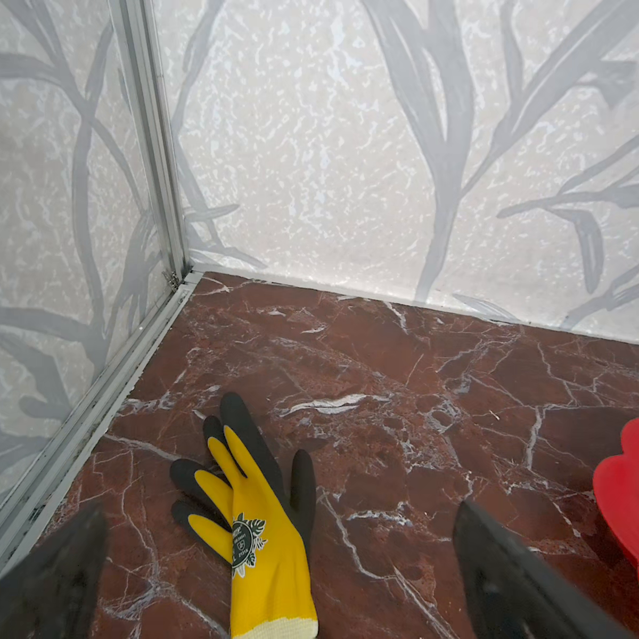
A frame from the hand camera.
The horizontal offset in the image from the tool tip to the yellow glove at pixel (264, 547) is 0.009m to the left.
Counting only the direction the gripper points, the yellow glove at pixel (264, 547) is ahead of the jaw tips by 0.099m.
